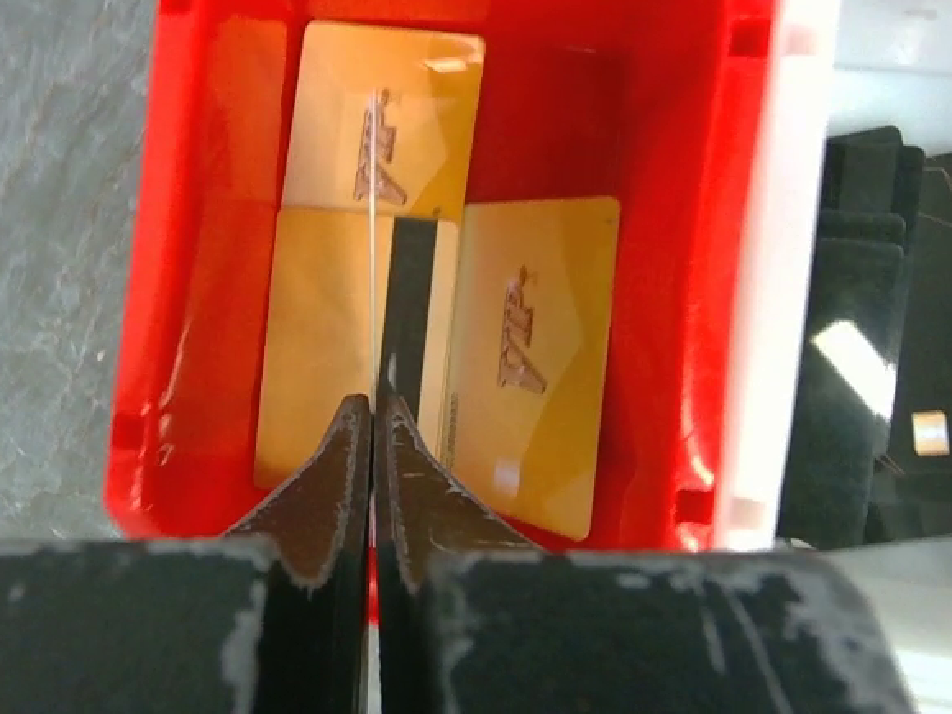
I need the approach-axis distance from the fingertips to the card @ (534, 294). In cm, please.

About 4.3 cm

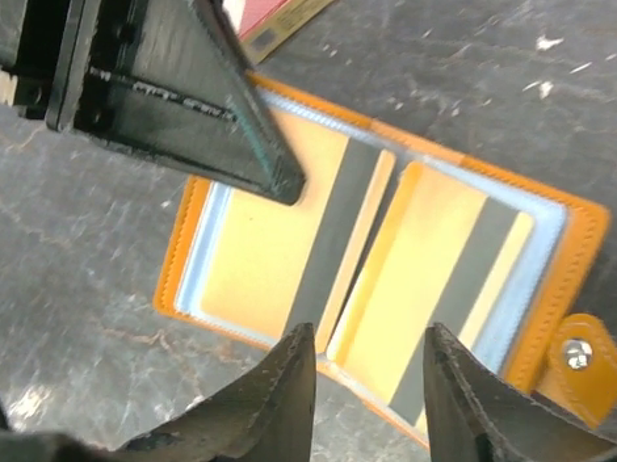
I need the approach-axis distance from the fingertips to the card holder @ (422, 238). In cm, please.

About 5.5 cm

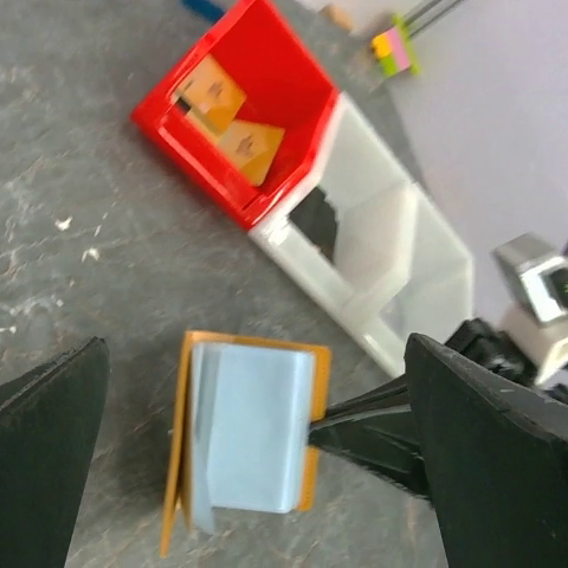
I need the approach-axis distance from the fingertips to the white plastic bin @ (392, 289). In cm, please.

About 19.4 cm

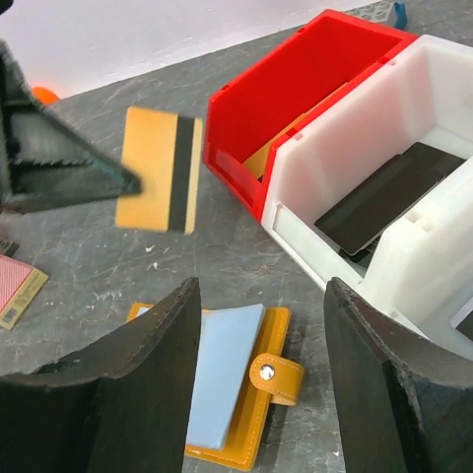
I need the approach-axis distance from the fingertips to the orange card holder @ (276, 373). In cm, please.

About 1.6 cm

